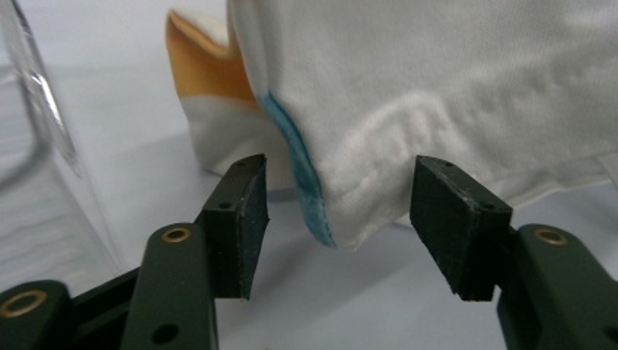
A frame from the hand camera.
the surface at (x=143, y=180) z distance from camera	0.143 m
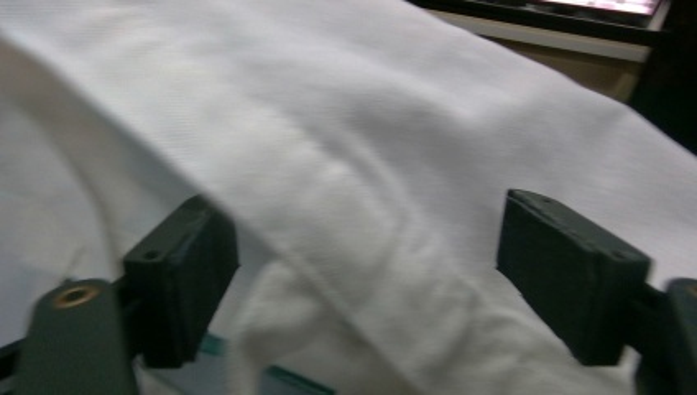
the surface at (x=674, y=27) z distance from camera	1.013 m
